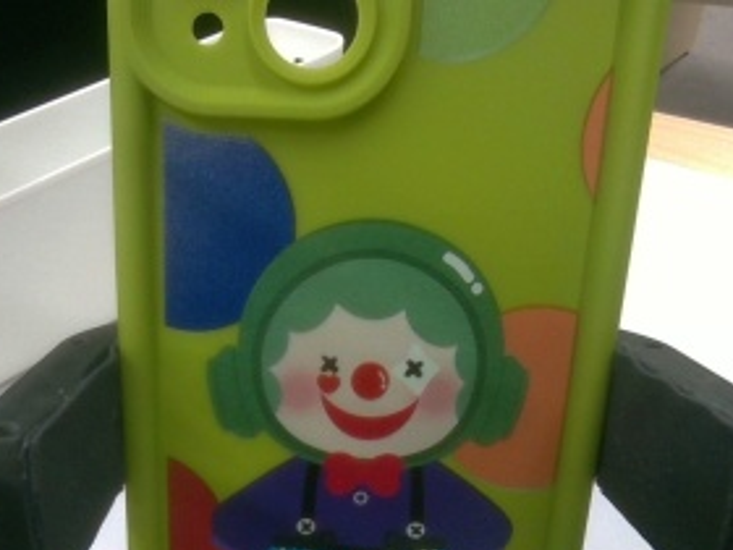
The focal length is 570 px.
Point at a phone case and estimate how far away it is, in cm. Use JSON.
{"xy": [378, 189], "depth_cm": 7.2}
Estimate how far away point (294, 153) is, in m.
0.071
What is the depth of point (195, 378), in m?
0.080
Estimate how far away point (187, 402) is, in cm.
8.1
